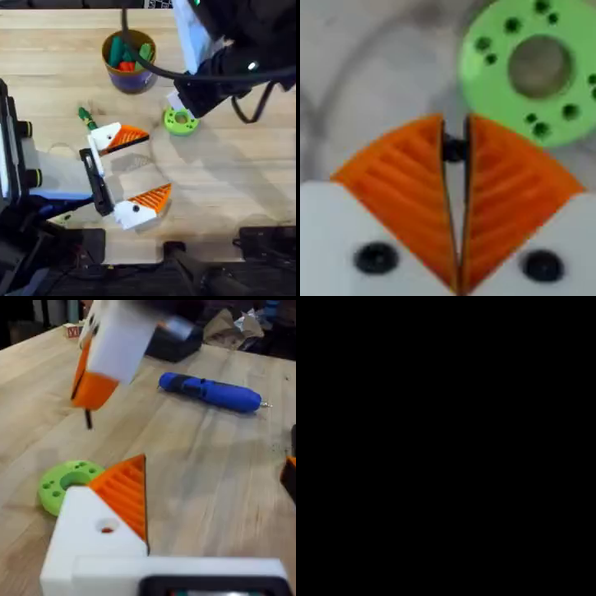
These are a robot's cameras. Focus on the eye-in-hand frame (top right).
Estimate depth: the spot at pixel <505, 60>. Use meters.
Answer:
Its depth is about 0.327 m.
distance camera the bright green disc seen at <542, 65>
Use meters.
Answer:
Maybe 0.344 m.
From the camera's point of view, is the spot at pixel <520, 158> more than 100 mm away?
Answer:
yes
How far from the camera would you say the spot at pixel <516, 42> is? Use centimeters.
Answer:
Depth: 32.5 cm.
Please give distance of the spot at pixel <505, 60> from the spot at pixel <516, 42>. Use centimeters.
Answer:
My estimate is 1.2 cm.
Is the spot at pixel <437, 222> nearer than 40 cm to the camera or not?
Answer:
yes
